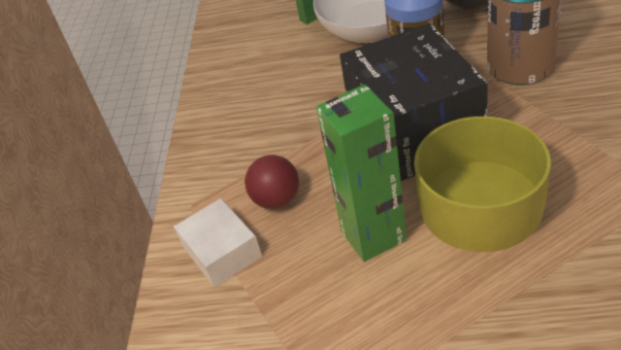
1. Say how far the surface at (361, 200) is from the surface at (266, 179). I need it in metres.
0.118
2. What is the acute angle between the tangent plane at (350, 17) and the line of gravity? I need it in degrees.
90
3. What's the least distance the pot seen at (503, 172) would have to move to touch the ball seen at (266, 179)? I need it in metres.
0.115
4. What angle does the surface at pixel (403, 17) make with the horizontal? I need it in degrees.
90
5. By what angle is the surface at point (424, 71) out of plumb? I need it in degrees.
90
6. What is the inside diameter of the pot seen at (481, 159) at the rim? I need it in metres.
0.110
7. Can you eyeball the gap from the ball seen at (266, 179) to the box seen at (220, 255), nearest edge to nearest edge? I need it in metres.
0.024
